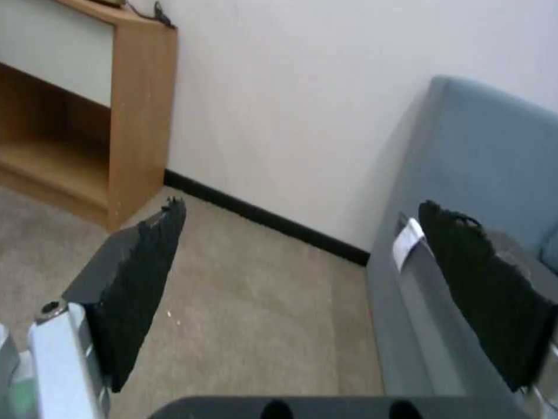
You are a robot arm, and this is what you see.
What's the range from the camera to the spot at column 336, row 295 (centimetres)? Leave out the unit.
94.9

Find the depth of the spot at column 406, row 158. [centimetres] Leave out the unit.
98.1

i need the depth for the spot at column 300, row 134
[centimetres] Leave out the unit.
103.1

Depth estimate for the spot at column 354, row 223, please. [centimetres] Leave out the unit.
110.4

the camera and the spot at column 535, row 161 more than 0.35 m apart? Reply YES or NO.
YES

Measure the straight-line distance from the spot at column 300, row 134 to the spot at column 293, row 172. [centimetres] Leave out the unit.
11.0

